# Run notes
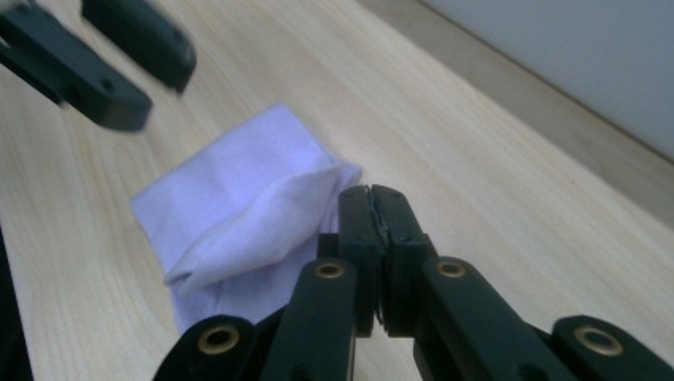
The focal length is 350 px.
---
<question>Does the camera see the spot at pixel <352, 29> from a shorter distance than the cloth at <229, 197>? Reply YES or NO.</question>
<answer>NO</answer>
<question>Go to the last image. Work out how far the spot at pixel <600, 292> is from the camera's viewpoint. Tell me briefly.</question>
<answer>The camera is 13.6cm from the spot at pixel <600, 292>.</answer>
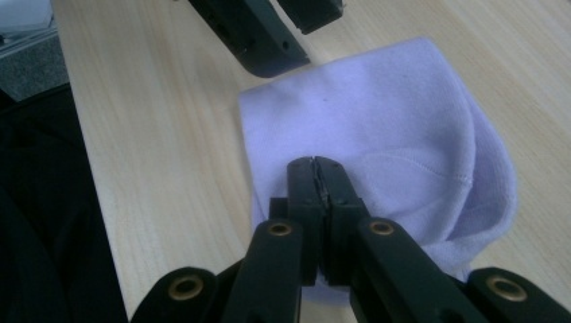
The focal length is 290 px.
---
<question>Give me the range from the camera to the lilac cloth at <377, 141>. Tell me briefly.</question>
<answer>It's about 9.7cm away.</answer>
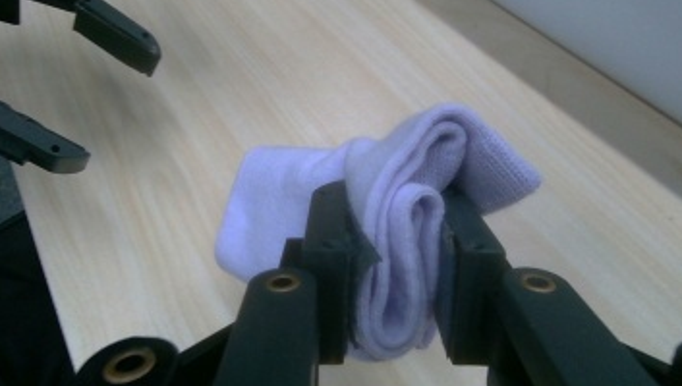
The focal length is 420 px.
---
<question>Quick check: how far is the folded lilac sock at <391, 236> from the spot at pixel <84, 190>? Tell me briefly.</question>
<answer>Approximately 19.6cm.</answer>
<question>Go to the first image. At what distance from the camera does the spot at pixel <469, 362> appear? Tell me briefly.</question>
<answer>Close to 4.7cm.</answer>
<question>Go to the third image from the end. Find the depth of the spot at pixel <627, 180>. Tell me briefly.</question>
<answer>Looks like 15.7cm.</answer>
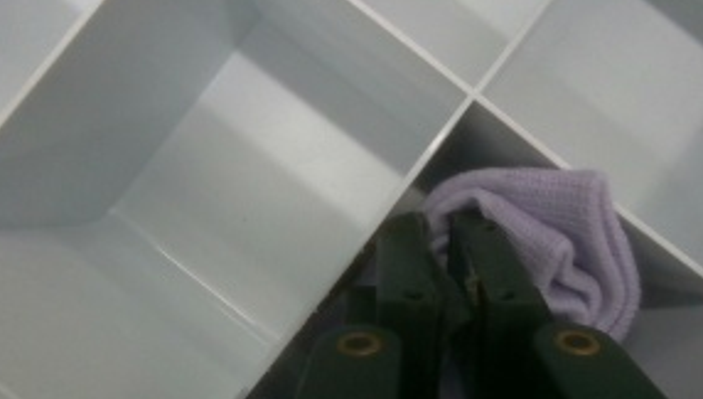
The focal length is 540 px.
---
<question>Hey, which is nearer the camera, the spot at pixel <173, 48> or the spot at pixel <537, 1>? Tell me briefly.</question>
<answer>It looks like the spot at pixel <173, 48> is nearer.</answer>
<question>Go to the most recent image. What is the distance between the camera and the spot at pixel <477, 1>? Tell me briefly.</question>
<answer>Looks like 15.0cm.</answer>
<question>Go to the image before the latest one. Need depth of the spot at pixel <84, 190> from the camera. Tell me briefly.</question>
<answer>Looks like 21.7cm.</answer>
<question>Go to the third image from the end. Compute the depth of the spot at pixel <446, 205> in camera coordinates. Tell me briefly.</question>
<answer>I'd estimate 8.7cm.</answer>
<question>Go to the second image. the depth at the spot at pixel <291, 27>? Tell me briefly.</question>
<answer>About 15.0cm from the camera.</answer>
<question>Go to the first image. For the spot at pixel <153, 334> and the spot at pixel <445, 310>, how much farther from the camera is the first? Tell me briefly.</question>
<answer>About 8.9cm.</answer>
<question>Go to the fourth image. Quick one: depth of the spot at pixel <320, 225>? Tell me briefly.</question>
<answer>It's about 14.7cm away.</answer>
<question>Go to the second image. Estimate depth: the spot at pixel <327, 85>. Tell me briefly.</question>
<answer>About 11.0cm.</answer>
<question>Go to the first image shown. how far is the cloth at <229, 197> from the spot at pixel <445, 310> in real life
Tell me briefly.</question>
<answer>It comes to 13.0cm.</answer>
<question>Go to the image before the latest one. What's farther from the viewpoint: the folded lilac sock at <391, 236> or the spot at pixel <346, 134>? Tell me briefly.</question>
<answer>The spot at pixel <346, 134>, by depth.</answer>
